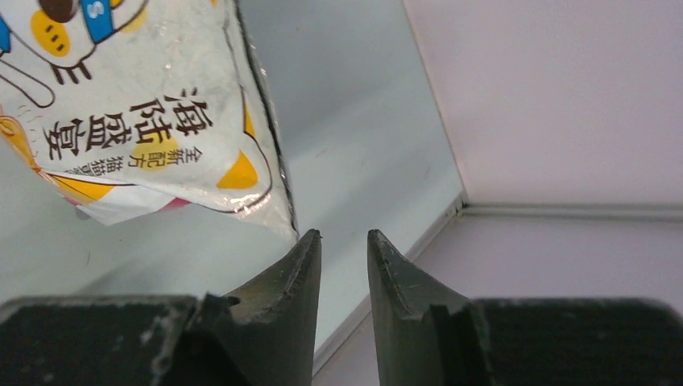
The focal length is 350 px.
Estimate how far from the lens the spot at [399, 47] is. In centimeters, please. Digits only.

62.1

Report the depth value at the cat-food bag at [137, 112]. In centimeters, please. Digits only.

19.0

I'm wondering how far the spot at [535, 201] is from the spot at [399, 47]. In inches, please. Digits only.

16.0

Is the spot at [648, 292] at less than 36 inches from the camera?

yep

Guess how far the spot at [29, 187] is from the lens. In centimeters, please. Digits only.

30.6

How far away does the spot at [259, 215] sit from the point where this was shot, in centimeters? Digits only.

19.5

